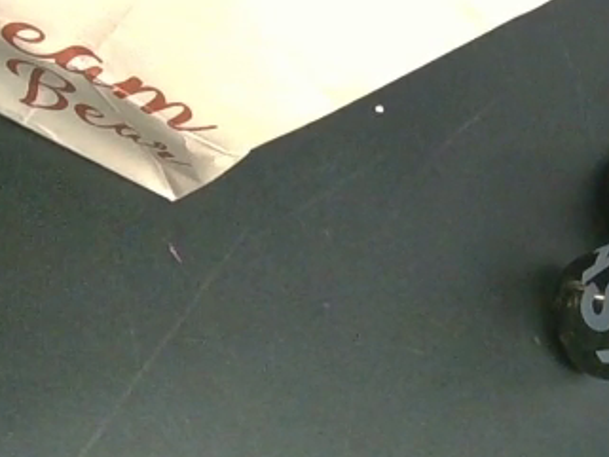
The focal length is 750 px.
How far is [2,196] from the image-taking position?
0.738 feet

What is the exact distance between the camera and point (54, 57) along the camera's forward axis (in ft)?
0.632

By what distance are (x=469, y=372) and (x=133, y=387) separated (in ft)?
0.521

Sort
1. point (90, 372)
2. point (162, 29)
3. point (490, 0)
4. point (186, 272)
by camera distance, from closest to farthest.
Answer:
point (490, 0) < point (162, 29) < point (90, 372) < point (186, 272)

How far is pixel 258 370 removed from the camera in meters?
0.263

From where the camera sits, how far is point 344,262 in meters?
0.299

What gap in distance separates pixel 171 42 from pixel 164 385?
0.114 metres

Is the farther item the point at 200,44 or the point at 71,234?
the point at 71,234

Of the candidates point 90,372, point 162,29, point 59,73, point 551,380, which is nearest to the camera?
point 162,29

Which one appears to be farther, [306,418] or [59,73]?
[306,418]

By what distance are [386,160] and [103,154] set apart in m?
0.132

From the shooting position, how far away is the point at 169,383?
242mm

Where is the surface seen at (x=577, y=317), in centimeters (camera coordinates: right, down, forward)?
(13.3, 4.3, 35.3)

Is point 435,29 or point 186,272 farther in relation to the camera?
point 186,272

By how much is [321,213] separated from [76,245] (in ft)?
0.331

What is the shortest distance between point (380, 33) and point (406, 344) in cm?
17.4

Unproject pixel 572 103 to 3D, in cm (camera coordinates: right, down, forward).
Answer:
(15.9, -7.4, 43.6)

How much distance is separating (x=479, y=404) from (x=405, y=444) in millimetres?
50

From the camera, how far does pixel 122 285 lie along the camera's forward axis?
24.0 centimetres

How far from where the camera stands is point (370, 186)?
1.044ft

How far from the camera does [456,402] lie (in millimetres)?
318

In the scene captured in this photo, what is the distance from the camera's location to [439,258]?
0.333m

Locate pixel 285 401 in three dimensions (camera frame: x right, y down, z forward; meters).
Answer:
(-0.007, 0.062, 0.266)
